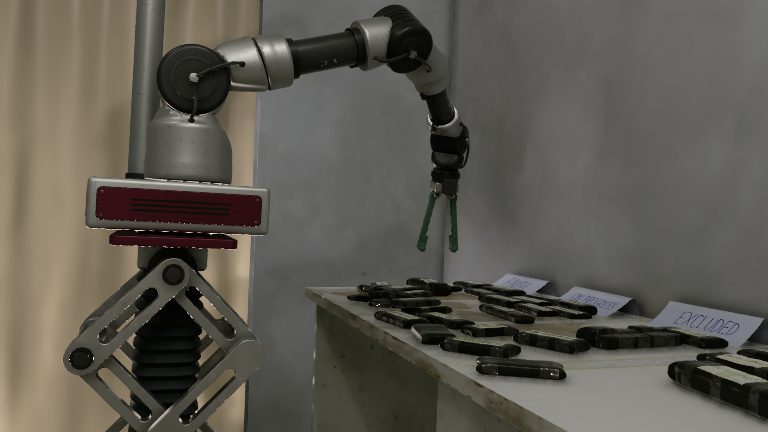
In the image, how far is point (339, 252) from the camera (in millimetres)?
2217

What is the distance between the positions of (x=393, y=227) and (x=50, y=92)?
45.25 inches

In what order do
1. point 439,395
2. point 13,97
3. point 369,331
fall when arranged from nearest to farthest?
point 439,395 → point 369,331 → point 13,97

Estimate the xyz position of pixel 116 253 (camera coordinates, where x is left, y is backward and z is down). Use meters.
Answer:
(0.823, -2.042, 0.115)

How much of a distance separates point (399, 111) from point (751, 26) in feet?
4.165

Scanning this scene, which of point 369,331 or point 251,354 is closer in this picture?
point 251,354

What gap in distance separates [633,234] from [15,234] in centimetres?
171.2

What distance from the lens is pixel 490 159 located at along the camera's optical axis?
2.039 metres

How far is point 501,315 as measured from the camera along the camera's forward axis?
1.269 m

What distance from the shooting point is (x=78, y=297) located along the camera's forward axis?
6.624 feet

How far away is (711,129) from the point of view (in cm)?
122.7

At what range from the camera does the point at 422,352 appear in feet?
3.091

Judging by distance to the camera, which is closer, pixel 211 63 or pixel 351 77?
pixel 211 63

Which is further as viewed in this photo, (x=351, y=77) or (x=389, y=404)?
(x=351, y=77)

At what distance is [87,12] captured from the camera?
6.593ft

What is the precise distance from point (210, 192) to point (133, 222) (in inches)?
4.93

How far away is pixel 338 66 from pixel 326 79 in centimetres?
97.5

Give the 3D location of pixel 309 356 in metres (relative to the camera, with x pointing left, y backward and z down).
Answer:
(0.246, -2.189, 0.463)

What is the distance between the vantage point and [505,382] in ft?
2.570

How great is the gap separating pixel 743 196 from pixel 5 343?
6.414 ft

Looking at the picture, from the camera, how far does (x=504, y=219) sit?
1.944m

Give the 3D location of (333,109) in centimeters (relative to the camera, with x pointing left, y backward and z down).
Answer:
(16.8, -220.2, -35.3)

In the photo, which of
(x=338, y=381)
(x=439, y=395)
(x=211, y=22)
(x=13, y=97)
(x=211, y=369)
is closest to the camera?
(x=439, y=395)
